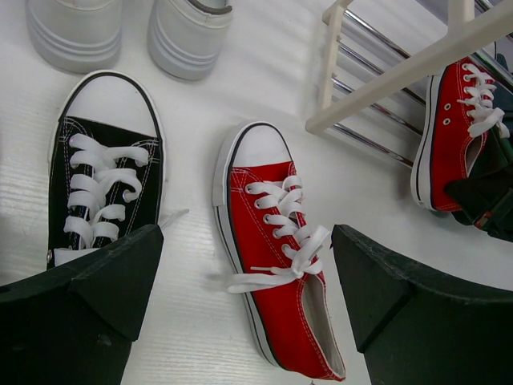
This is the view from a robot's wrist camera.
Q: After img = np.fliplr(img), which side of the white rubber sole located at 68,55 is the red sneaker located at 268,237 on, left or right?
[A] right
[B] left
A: [B]
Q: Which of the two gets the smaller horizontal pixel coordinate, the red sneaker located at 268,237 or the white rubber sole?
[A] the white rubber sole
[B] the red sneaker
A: [A]
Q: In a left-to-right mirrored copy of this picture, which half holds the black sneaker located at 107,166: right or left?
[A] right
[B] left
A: [A]
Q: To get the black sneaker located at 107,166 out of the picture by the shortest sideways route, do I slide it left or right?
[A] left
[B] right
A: [A]
